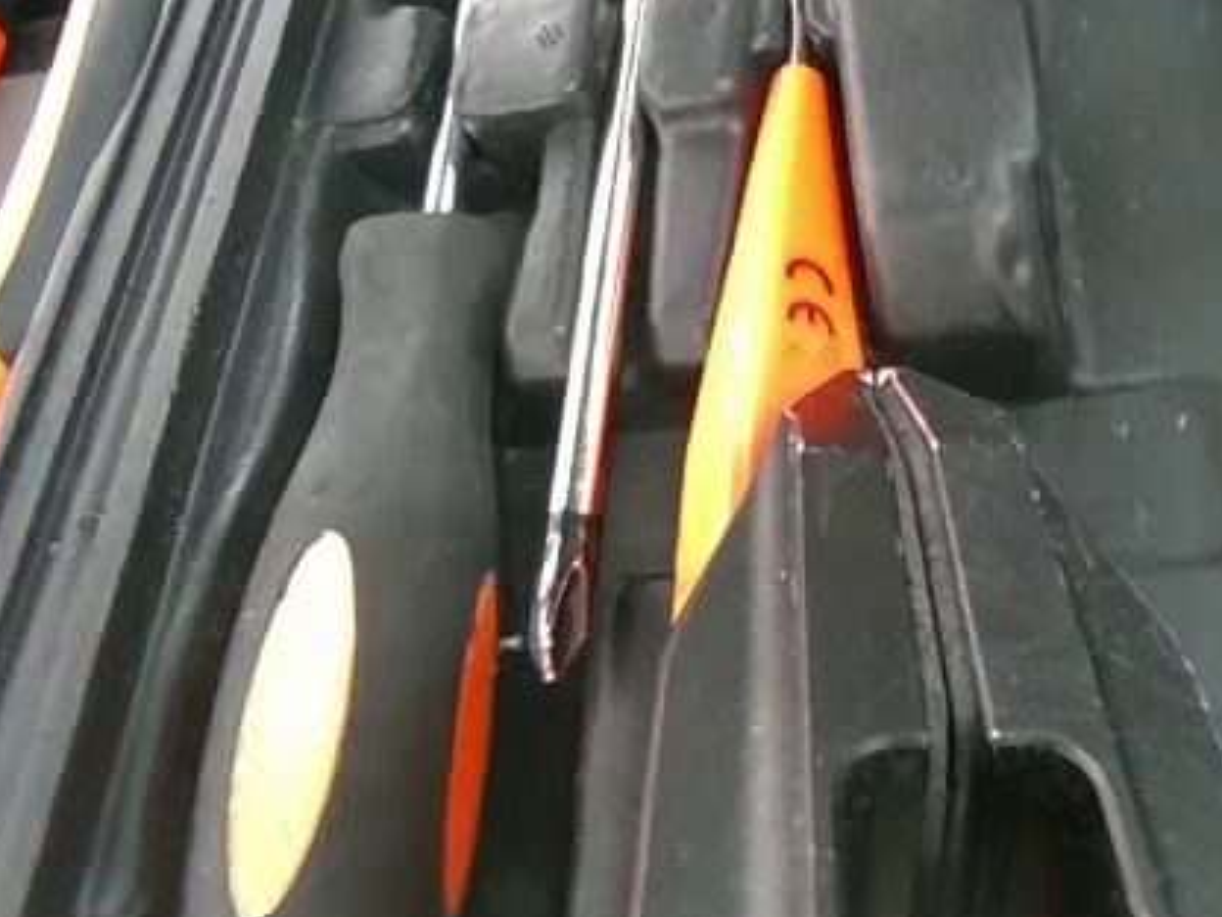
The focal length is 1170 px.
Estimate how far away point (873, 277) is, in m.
0.114
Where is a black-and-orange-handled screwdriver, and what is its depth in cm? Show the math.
Location: (348, 745)
Opposite edges: (257, 564), (495, 601)
Apparent size = sqrt((495 - 257)^2 + (601 - 564)^2) = 241 px
Actual size ≈ 2.2 cm
Distance from the camera = focal length * actual size / apparent size = 1170 * 2.2 / 241 = 10.7 cm
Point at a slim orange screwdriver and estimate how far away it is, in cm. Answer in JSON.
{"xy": [785, 333], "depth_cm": 12.7}
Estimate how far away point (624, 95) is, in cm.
13.1
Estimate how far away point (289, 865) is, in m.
0.094
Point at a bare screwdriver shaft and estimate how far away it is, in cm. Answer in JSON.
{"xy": [562, 598], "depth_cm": 10.9}
